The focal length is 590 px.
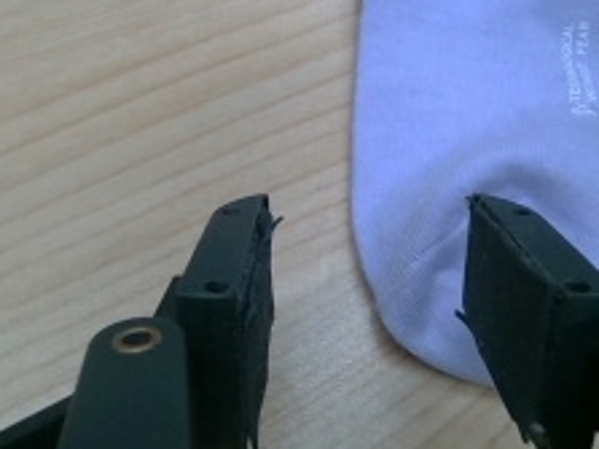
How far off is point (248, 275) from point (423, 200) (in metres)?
0.057

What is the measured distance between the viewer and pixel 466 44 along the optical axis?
0.162 m

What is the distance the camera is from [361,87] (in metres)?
0.157

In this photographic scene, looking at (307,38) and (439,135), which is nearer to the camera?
(439,135)

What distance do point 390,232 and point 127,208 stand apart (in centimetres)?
6.4

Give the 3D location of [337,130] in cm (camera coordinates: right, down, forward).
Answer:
(1.0, -2.5, 15.5)

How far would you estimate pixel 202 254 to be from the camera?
0.274 feet

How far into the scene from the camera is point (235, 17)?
17.4cm

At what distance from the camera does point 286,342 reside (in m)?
0.129

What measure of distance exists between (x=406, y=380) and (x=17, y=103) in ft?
0.408

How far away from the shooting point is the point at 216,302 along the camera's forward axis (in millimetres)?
73

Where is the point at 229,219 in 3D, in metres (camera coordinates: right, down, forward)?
(-0.011, -0.001, 0.094)

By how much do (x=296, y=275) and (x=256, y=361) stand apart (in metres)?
0.051

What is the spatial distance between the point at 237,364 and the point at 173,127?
0.095m

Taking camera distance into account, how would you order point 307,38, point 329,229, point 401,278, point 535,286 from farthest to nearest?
point 307,38, point 329,229, point 401,278, point 535,286

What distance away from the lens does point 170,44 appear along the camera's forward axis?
0.169m

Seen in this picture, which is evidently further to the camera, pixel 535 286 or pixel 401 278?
pixel 401 278

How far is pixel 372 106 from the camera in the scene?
0.504ft

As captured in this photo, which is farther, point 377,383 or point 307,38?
point 307,38

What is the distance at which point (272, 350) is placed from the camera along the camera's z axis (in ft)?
0.420

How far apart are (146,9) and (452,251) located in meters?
0.120

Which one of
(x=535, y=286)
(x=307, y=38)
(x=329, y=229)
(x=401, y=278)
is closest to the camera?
(x=535, y=286)

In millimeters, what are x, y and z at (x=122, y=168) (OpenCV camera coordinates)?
(-45, -14, 149)
